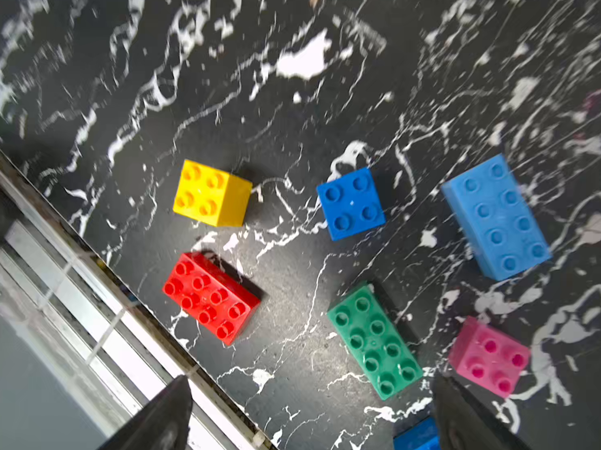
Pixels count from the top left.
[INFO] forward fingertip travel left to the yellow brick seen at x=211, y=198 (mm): 98
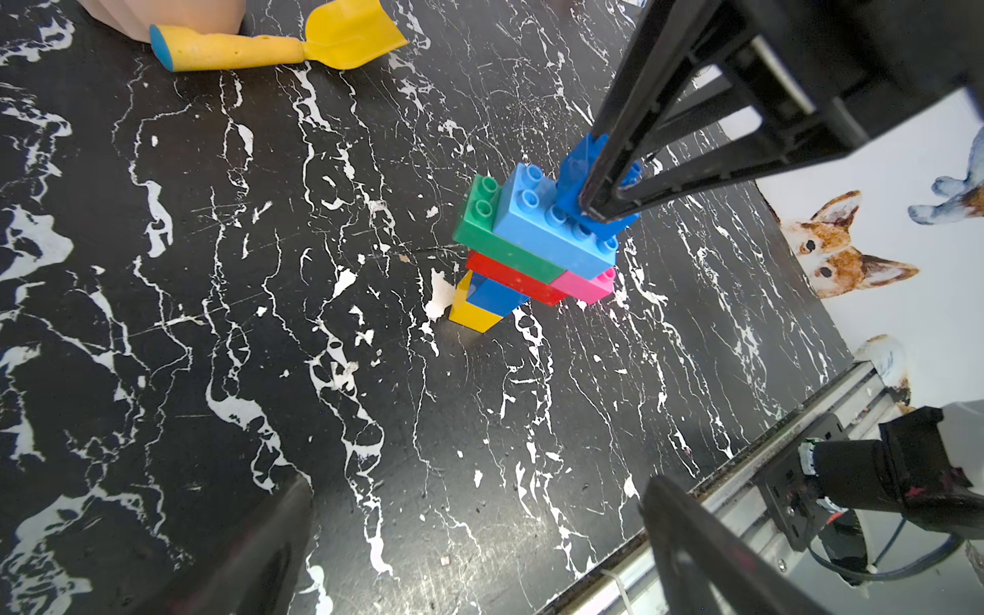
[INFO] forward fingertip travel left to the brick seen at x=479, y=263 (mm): 123
